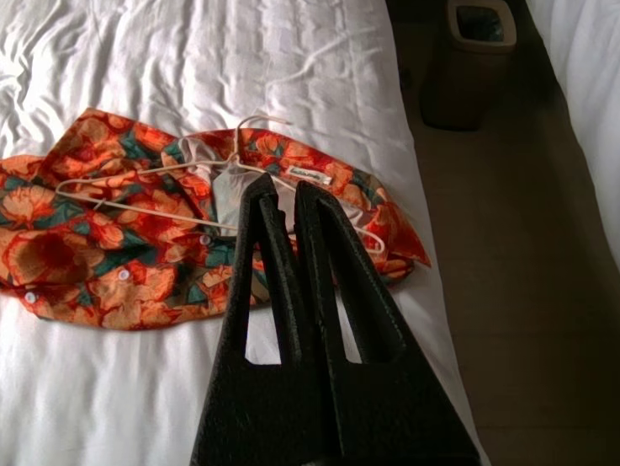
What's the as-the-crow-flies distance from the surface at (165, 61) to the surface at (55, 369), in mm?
516 millimetres
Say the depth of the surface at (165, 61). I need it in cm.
84.7 centimetres
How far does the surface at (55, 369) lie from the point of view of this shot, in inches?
21.5 inches
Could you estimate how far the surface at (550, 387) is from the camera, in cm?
124.7 centimetres
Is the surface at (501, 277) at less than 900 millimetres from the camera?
no
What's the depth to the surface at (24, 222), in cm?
59.8 centimetres
